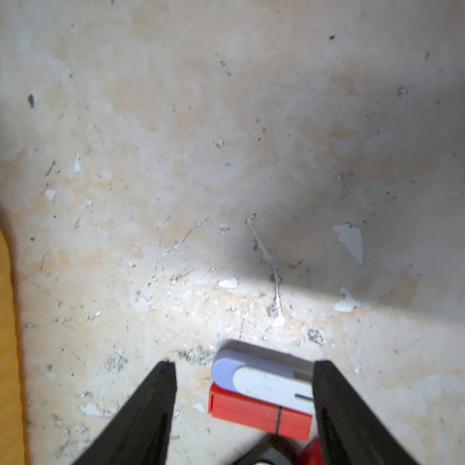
Q1. Please report the left/right offset of the white-lavender drive located at (259, 376) from the gripper.
A1. Right: 0.014 metres.

Q2. Camera-to-white-lavender drive located at (259, 376) range?
A2. Around 0.136 metres.

